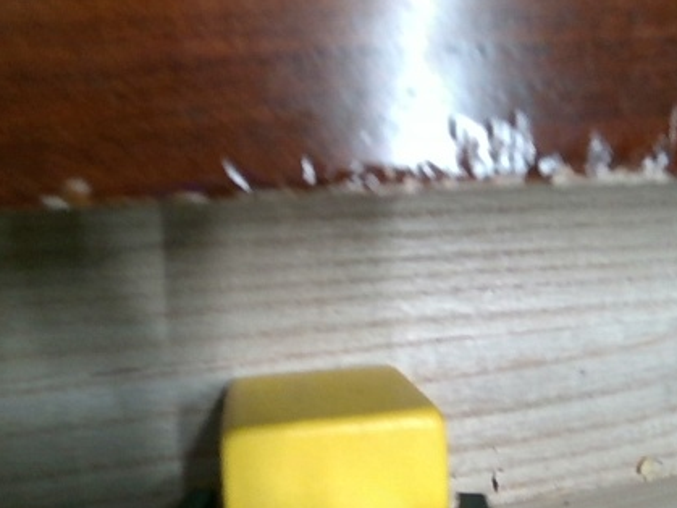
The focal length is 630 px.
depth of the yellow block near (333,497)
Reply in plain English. It's roughly 13.1 cm from the lens.
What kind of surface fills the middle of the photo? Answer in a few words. Pale wood with visible grain
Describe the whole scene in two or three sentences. A yellow block with rounded edges is at the bottom of the view, partly cut off by the edge of the photo. Behind it is pale, grained wood, and across the top is a glossy reddish-brown wooden piece with a chipped edge and a bright reflection. The picture is somewhat blurry.
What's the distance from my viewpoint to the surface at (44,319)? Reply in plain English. Close to 17.0 cm.
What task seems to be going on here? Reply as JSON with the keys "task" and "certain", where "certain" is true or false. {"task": "picking up or placing a yellow block", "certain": false}
